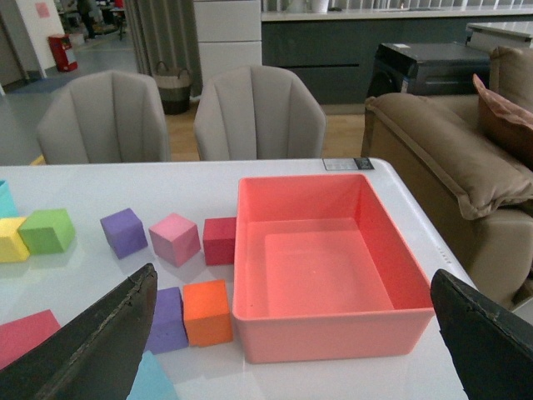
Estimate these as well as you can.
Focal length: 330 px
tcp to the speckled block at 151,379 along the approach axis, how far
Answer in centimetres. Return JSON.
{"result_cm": 14}
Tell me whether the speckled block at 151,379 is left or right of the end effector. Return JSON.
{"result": "left"}
